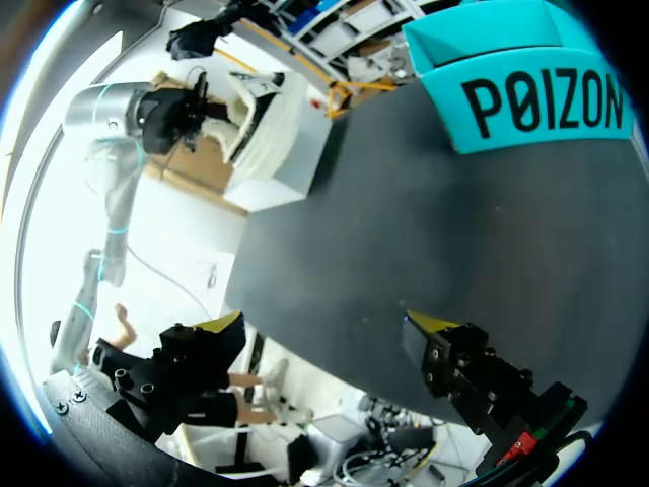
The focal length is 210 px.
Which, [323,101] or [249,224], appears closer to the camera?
[249,224]

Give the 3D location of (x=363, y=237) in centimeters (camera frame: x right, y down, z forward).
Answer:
(6.7, -0.5, 37.3)

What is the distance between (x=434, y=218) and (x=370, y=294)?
0.493ft

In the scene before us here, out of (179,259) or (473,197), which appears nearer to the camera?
(473,197)

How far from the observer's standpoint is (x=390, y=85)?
164.8cm

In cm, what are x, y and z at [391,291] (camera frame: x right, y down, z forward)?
(9.7, 7.4, 29.7)

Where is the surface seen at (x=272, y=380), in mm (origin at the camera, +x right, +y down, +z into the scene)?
(-420, 1119, 1416)

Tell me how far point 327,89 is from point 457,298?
242.3cm

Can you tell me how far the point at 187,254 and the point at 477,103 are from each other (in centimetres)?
168.3

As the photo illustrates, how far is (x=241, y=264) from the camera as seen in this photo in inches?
29.24

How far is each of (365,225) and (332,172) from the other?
20.8 centimetres

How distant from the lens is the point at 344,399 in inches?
36.04

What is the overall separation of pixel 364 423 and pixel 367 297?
93.0 centimetres

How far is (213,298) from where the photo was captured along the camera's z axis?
1.42 m

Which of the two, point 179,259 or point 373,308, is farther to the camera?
point 179,259

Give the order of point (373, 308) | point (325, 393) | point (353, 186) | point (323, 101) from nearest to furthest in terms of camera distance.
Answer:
point (373, 308) → point (353, 186) → point (325, 393) → point (323, 101)

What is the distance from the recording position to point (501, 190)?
0.21 m

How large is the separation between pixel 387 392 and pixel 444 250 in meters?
0.21

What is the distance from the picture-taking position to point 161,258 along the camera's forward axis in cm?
120.4

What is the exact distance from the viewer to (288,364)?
1.43 meters

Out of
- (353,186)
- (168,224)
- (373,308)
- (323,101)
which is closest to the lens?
(373,308)

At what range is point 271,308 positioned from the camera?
0.51 m

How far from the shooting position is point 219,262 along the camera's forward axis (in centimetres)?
146.7
